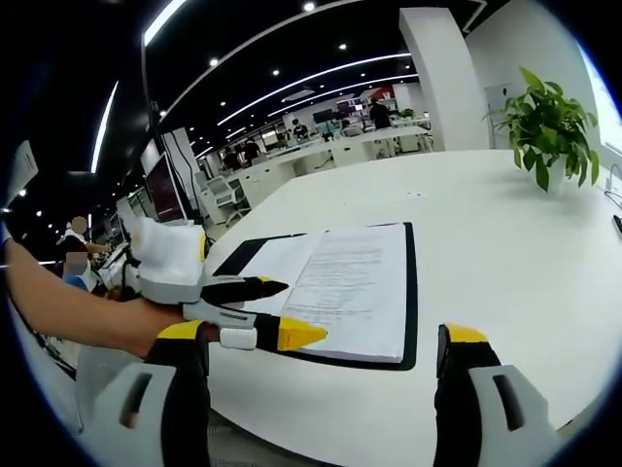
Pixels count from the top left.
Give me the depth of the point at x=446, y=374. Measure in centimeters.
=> 6.1 cm
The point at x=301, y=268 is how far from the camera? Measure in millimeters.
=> 387 mm
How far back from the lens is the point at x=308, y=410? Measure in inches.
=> 6.5 in
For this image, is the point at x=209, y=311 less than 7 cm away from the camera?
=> nope
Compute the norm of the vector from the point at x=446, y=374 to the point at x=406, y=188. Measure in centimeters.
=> 60.6 cm
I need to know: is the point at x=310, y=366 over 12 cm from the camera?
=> yep
